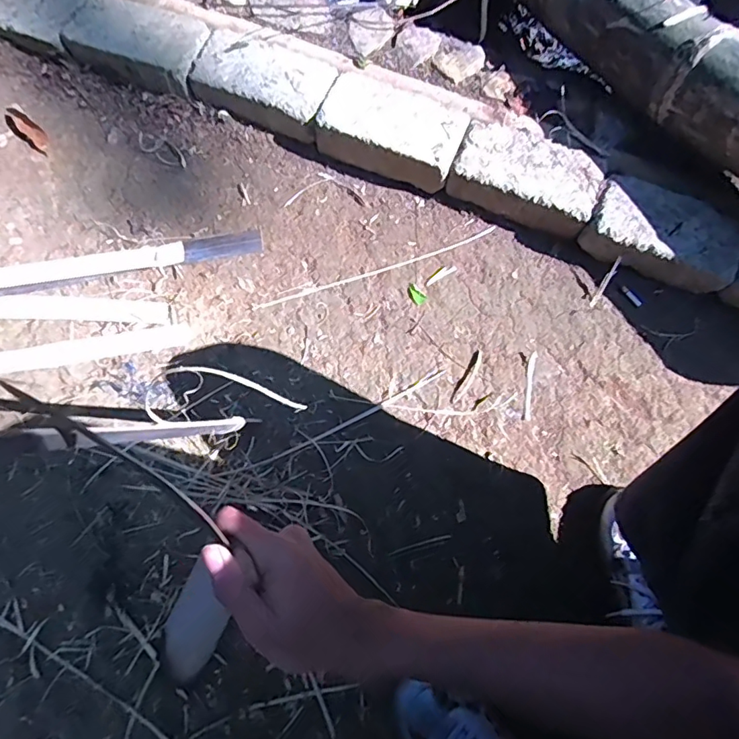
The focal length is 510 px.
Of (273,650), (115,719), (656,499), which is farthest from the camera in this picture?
(115,719)

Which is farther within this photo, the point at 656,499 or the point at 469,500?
the point at 469,500

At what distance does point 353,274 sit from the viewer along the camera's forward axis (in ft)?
2.47

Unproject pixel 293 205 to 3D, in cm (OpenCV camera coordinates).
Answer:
(-11.9, -25.4, 78.6)

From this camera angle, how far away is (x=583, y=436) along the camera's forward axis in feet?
2.27

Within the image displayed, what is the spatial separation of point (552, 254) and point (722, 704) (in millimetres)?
604

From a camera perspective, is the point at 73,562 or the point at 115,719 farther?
the point at 73,562

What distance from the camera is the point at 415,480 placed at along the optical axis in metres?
0.67

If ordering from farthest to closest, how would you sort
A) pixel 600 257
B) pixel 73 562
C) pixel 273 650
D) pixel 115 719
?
1. pixel 600 257
2. pixel 73 562
3. pixel 115 719
4. pixel 273 650

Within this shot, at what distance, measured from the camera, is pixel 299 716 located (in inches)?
22.83

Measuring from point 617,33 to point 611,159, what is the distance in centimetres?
16.0

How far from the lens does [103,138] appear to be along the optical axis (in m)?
0.80

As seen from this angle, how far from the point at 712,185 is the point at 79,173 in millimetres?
950

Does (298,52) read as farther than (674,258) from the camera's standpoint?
Yes

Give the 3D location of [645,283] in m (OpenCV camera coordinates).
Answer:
(0.404, -0.126, 0.738)

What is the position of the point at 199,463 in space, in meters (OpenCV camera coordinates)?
(-0.222, 0.123, 0.663)

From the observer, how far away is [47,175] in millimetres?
783

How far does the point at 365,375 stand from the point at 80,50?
0.69m

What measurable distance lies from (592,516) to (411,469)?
9.33 inches

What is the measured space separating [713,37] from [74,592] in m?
1.05

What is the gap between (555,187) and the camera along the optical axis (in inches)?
28.19

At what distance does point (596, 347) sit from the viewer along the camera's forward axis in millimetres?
726

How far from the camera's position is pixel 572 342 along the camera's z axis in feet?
2.39
